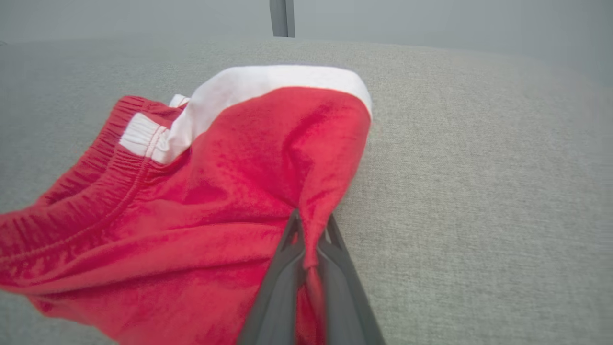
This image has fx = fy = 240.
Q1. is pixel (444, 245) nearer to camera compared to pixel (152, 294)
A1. nope

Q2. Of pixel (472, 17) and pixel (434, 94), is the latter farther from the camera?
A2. nope

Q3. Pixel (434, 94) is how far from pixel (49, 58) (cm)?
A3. 45.8

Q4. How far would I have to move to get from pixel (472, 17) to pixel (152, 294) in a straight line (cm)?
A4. 69.3

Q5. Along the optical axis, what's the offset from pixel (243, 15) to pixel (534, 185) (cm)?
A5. -41.5

